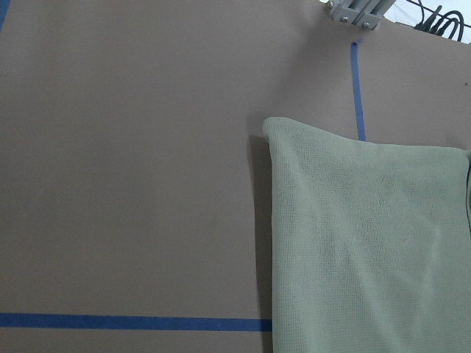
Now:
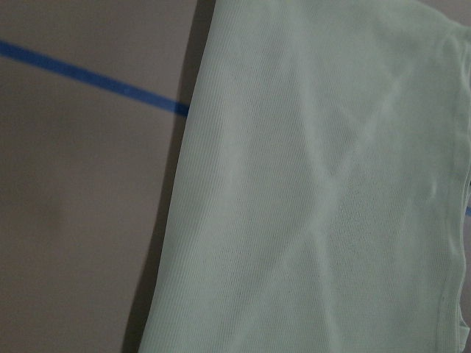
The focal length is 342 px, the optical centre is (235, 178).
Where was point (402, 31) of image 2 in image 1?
[427, 178]
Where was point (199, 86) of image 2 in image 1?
[275, 302]
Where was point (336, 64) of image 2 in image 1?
[380, 232]
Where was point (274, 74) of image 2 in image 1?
[332, 263]
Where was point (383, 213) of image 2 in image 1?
out of view
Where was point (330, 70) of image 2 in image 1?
[376, 240]
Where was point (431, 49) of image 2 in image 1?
[458, 183]
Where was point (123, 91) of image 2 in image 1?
[217, 327]
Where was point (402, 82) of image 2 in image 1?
[443, 225]
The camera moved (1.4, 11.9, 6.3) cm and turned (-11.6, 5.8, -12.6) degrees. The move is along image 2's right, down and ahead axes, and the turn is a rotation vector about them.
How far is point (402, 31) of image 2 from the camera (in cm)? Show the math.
Same point in image 1: (427, 178)
Lens distortion: small
Without the rotation = (427, 178) rotated by (11.6, -5.8, 12.6) degrees = (388, 147)
Shift in y = 147 - 31 = 116 px
Pixels from centre = 147 - 178 = -31 px
Depth = (focal length * move down - pixels from centre * move ahead) / shift = (342 * 11.9 - (-31) * 6.3) / 116 = (4069.8 - (-195.3)) / 116 = 4265.1 / 116 = 36.8 cm
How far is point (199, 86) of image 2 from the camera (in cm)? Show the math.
Same point in image 1: (275, 302)
Lens distortion: small
Without the rotation = (275, 302) rotated by (11.6, -5.8, 12.6) degrees = (220, 230)
Shift in y = 230 - 86 = 144 px
Pixels from centre = 230 - 178 = 52 px
Depth = (focal length * move down - pixels from centre * move ahead) / shift = (342 * 11.9 - 52 * 6.3) / 144 = (4069.8 - 327.6) / 144 = 3742.2 / 144 = 26.0 cm
